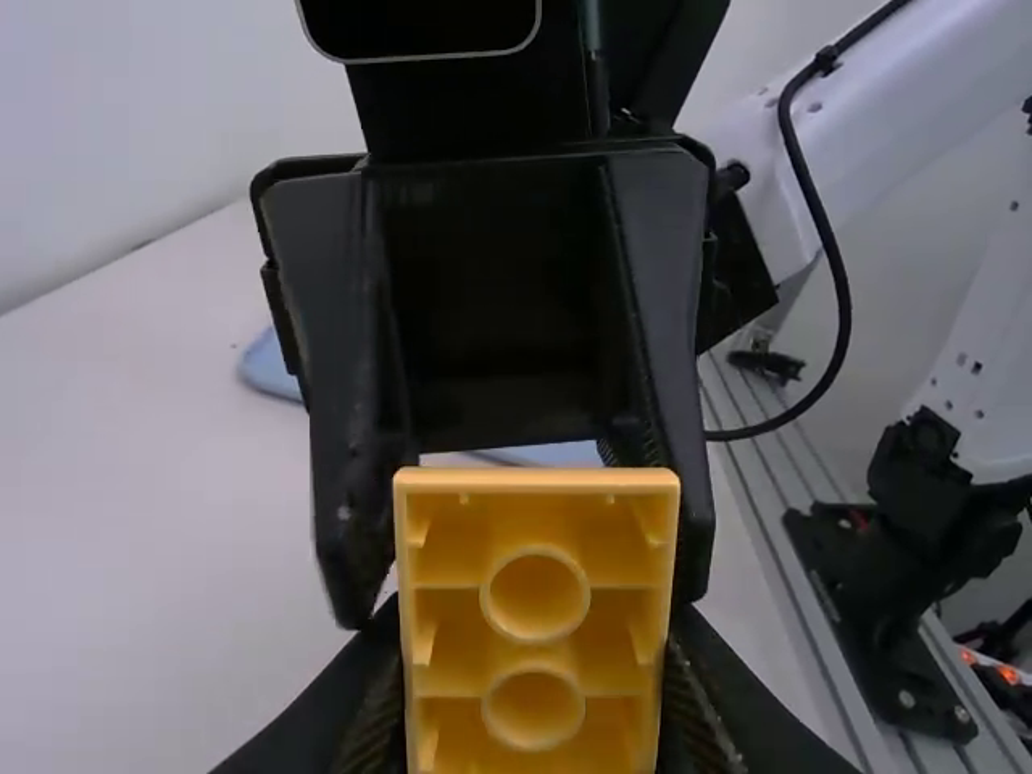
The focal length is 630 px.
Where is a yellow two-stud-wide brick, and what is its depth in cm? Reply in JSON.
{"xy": [536, 573], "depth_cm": 7.6}
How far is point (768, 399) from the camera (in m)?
0.838
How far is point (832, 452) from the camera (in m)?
0.870
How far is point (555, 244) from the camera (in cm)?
13.4
